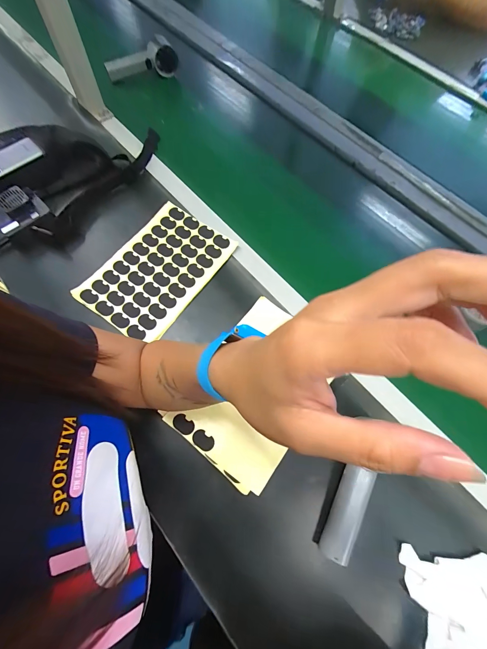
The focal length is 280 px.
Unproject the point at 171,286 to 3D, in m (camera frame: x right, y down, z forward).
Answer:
(-0.112, -0.059, 0.440)

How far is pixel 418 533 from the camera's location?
32.6 centimetres

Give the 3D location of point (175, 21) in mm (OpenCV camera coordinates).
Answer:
(-183, -815, 762)

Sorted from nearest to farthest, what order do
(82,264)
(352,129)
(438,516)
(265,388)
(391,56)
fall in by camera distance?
(265,388), (438,516), (82,264), (352,129), (391,56)

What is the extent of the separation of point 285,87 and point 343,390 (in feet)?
2.37

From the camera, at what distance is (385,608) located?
1.021 ft

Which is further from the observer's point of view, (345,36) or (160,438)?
(345,36)

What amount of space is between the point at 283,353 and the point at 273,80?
0.85 meters

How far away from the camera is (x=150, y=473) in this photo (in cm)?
35.6

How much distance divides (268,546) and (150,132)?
70.8 cm

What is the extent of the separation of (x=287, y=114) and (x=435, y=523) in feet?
2.58

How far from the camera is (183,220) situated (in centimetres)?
48.2

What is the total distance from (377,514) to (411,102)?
983 millimetres

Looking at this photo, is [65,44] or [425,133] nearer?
[65,44]

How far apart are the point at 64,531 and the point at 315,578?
0.28 metres

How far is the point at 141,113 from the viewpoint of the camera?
661mm

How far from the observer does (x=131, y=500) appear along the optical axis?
0.25 meters

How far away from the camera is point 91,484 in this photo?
23.3 centimetres

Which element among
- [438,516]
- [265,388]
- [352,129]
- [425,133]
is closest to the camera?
[265,388]

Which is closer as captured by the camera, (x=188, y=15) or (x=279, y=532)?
(x=279, y=532)

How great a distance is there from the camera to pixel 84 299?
0.43 meters

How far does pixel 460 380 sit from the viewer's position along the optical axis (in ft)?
0.25

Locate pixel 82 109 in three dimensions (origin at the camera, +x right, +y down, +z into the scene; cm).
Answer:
(-32.8, -43.8, 57.8)
